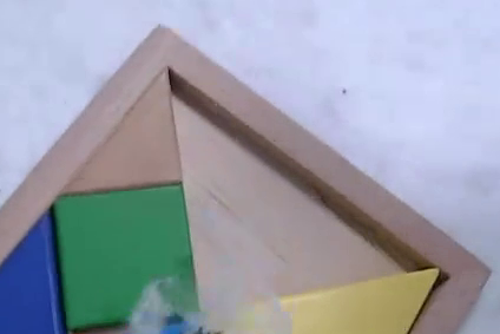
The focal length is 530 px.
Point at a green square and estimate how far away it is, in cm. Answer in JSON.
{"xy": [122, 240], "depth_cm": 14.0}
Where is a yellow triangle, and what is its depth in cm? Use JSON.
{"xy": [349, 328], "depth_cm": 14.1}
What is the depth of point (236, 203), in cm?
14.8
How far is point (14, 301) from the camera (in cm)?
13.7
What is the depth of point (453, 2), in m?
0.155
